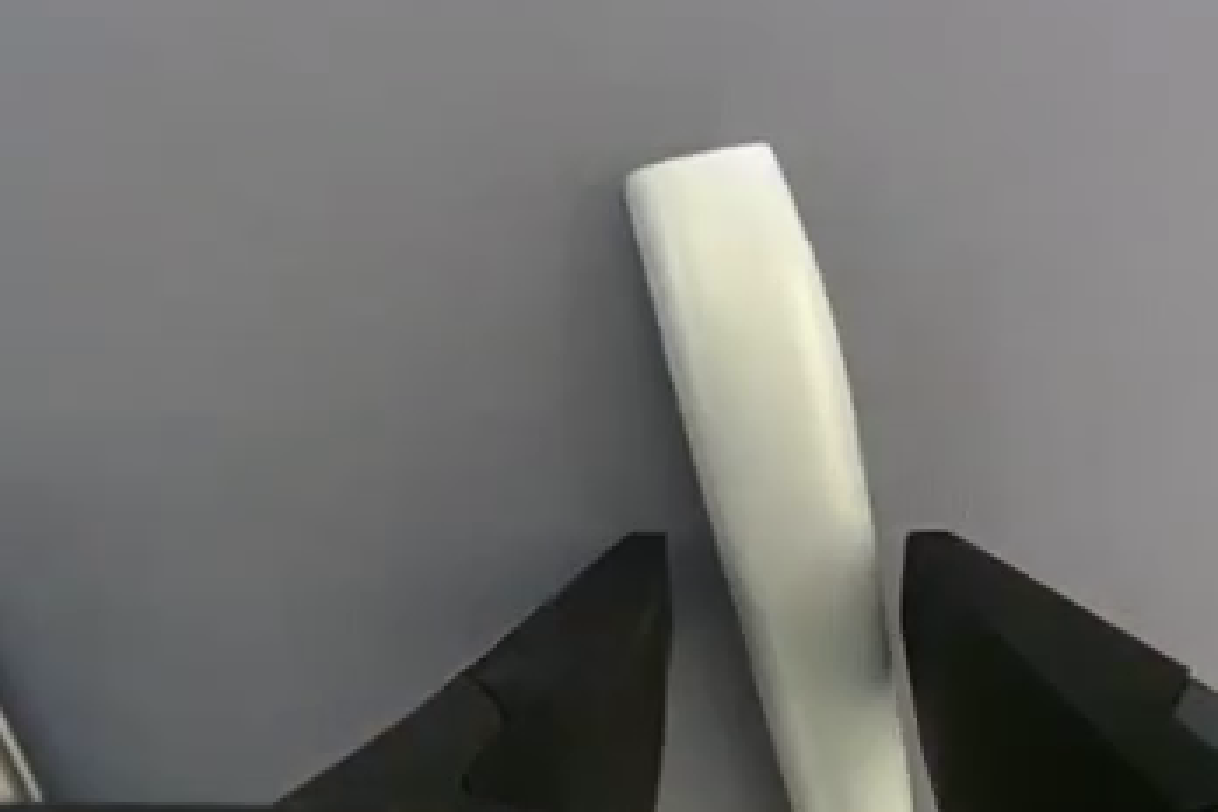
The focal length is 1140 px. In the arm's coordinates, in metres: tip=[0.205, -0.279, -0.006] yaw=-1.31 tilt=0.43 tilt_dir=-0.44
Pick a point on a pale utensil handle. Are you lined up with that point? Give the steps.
Pale utensil handle: pixel (771, 453)
Going straight down, the gripper lands at: (779, 576)
Offset right in the picture ≈ -0.004 m
Offset up in the picture ≈ 0.012 m
Picture right, in the arm's axes = (cos(yaw), sin(yaw)) = (cos(-1.31), sin(-1.31)) = (0.258, -0.966)
Picture up, in the arm's axes = (-sin(yaw), cos(yaw)) = (0.966, 0.258)
Move = offset right × picture right + offset up × picture up = -0.004 × (0.258, -0.966) + 0.012 × (0.966, 0.258) = (0.011, 0.007) m
New position = tip + move = (0.205, -0.279) + (0.011, 0.007) = (0.216, -0.272) m
Distance to move = √(0.011² + 0.007²) = 0.013 m
Lined up (within 0.02 m)? 0.013 < 0.02, so yes
